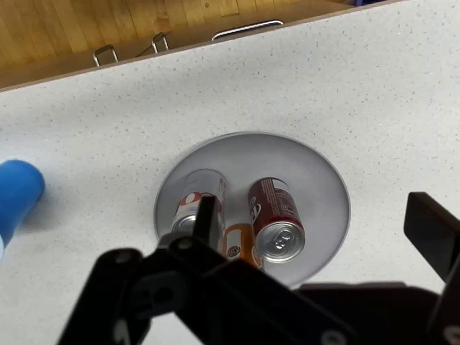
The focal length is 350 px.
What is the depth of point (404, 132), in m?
0.437
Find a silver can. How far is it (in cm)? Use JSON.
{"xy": [204, 184], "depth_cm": 40.9}
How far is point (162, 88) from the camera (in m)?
0.402
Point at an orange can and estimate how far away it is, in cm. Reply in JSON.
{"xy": [239, 242], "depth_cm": 45.0}
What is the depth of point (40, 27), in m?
1.168
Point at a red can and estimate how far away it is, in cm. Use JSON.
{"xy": [274, 206], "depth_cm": 38.8}
